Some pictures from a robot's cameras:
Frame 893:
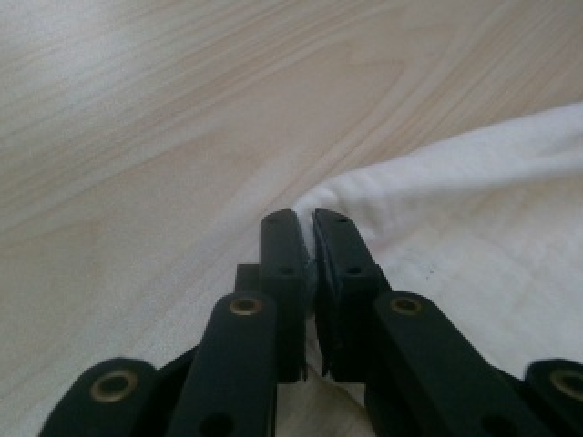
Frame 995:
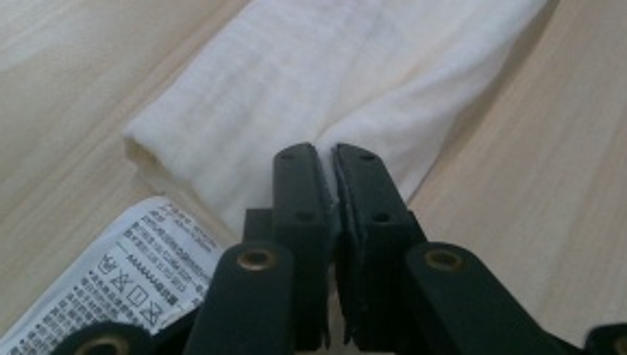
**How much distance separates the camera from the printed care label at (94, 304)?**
Approx. 11 centimetres.

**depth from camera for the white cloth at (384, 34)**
Approx. 14 centimetres.

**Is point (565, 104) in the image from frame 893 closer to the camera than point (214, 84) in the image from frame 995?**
No.

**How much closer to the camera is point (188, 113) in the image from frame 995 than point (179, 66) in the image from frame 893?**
3 centimetres.

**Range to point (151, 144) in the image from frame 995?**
Approx. 11 centimetres.

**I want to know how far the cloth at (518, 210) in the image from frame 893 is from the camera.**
Approx. 13 centimetres.

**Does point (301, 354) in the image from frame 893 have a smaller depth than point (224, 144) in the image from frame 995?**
Yes.

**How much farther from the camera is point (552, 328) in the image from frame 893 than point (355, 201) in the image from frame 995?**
4 centimetres.

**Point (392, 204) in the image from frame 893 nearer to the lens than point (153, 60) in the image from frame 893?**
Yes.

